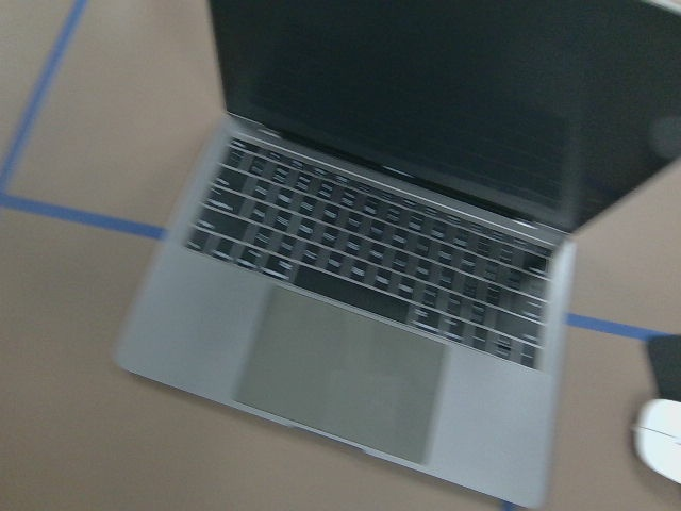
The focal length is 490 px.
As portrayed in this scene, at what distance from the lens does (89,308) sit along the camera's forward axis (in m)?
0.354

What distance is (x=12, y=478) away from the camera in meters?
0.318

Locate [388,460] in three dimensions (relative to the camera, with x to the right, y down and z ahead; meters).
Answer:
(0.032, 0.134, 0.327)

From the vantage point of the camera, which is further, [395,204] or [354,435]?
[395,204]

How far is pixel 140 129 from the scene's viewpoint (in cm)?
40.0

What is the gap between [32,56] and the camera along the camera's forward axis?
414 mm

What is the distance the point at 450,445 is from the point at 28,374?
0.294m

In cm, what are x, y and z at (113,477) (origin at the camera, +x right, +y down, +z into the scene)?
(-14.7, 14.2, 31.9)

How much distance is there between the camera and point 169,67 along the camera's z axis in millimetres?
417

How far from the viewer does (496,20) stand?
233mm

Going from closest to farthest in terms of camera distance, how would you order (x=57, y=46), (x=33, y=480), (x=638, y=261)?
(x=33, y=480) → (x=638, y=261) → (x=57, y=46)

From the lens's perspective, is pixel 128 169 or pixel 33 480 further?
pixel 128 169

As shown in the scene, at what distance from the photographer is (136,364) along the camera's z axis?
1.112 ft

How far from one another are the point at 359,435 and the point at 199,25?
0.362 metres

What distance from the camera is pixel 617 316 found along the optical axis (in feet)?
1.215

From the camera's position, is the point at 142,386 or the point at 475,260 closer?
the point at 142,386

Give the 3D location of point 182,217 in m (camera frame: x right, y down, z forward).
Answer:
(-0.117, -0.030, 0.367)

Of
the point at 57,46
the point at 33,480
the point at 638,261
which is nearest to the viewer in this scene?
the point at 33,480

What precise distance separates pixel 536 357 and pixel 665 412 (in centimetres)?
9.8

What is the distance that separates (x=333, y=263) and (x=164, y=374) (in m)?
0.139

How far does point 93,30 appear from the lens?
42.4 cm

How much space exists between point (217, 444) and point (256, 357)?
0.201ft

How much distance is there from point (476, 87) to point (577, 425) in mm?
240
